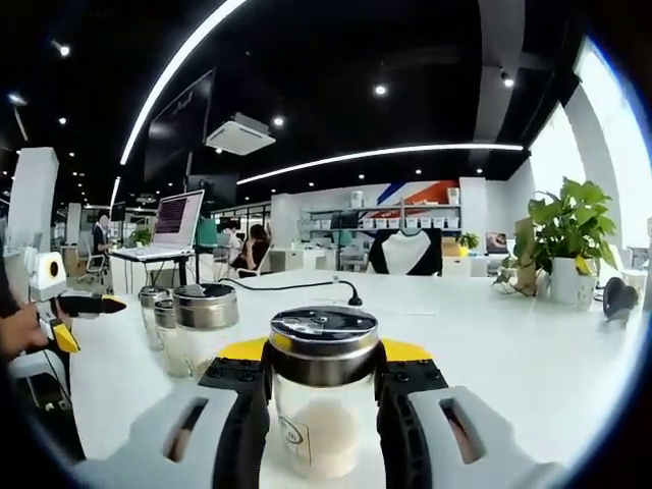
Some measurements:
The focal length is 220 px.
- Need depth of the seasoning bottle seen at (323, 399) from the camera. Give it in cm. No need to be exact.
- 8 centimeters
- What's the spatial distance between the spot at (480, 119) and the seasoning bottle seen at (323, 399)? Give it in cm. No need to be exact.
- 396 centimeters
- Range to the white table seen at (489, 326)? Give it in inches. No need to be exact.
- 12 inches
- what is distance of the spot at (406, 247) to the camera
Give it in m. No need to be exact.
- 1.15 meters
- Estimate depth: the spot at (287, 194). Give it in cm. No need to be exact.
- 575 centimeters
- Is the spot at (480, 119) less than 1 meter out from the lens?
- no
